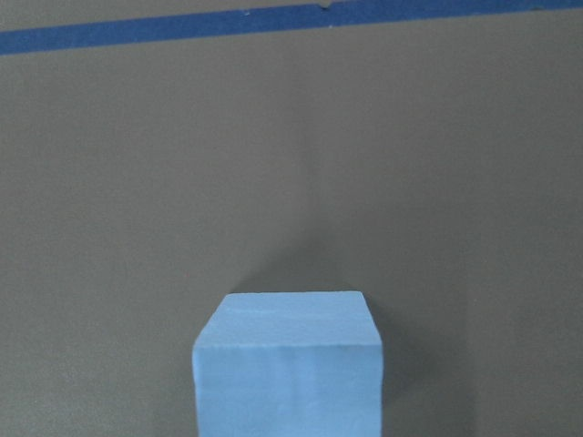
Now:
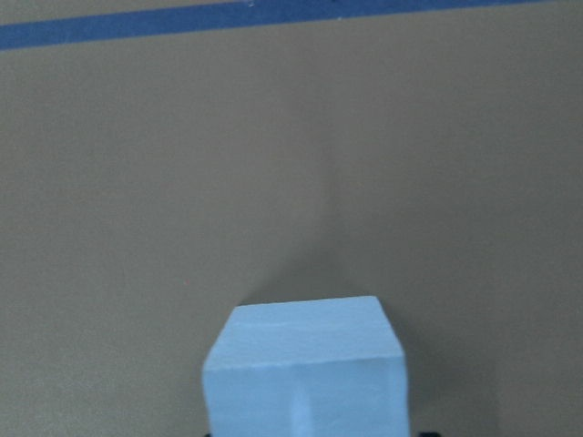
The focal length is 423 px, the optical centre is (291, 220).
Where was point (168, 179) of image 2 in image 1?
[169, 177]
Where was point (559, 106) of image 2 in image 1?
[536, 109]
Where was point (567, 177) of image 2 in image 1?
[544, 176]
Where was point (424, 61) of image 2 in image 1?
[410, 66]
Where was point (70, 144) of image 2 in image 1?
[75, 144]
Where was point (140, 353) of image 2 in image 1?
[142, 344]
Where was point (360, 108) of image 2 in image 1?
[350, 111]
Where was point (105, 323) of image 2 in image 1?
[108, 315]
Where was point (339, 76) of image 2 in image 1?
[330, 81]
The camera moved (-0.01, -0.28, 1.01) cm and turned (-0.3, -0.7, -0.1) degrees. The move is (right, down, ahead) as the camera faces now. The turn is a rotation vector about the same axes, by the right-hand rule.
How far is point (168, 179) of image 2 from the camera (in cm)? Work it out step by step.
Same point in image 1: (169, 177)
Lens distortion: small
Corrected for the turn = (169, 177) rotated by (0.3, 0.7, 0.1) degrees = (175, 175)
Disparity in x = 175 - 168 = 7 px, too small to triangulate
Depth by eye: about 17.8 cm
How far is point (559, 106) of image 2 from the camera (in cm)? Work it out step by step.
Same point in image 1: (536, 109)
Lens distortion: small
Corrected for the turn = (536, 109) rotated by (0.3, 0.7, 0.1) degrees = (543, 106)
Disparity in x = 543 - 559 = -16 px
Pixels from centre = 543 - 291 = 252 px
Depth = (focal length * move right - pixels from centre * move ahead) / disparity = (423 * (-0.01) - 252 * 1.01) / (-16) = (-4.23 - 254.52) / (-16) = -258.75 / (-16) = 16.2 cm
